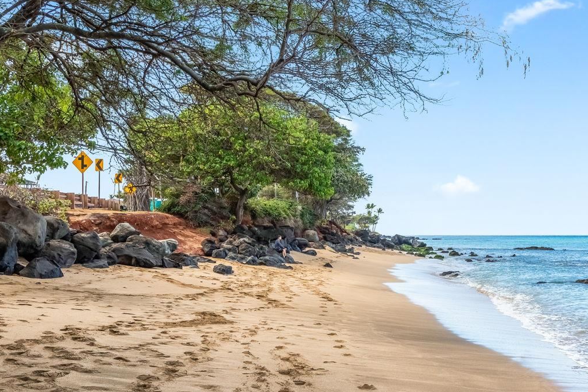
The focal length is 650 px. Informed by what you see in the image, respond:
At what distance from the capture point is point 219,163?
27.1 m

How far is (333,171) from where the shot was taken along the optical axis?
35.7 meters

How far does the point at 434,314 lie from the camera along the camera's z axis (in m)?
13.7

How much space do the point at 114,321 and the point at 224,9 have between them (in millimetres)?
4634

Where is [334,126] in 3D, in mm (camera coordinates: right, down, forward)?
(554, -913, 8609)

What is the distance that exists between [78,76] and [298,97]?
2.81 metres

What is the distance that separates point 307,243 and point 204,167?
9519 mm

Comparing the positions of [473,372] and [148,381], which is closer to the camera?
[148,381]

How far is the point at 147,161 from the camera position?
333 inches

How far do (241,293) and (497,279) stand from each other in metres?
17.0

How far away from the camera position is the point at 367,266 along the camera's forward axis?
28799mm

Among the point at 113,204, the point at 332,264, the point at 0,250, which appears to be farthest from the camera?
the point at 113,204

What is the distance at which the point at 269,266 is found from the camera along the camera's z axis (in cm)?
2164

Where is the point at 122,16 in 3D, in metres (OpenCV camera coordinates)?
(-1.72, -1.84, 7.11)

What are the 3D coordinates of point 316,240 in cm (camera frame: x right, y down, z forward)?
(136, 252, 3700)

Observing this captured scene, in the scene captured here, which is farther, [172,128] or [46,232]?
[46,232]

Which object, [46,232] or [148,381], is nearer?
[148,381]

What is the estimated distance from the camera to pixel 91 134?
955 centimetres

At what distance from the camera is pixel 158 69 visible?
311 inches

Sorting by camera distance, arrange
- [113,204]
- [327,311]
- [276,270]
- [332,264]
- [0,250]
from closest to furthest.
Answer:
[327,311], [0,250], [276,270], [332,264], [113,204]

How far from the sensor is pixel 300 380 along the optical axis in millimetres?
6245

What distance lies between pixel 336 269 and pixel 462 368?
54.0 ft

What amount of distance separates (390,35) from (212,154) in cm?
1009
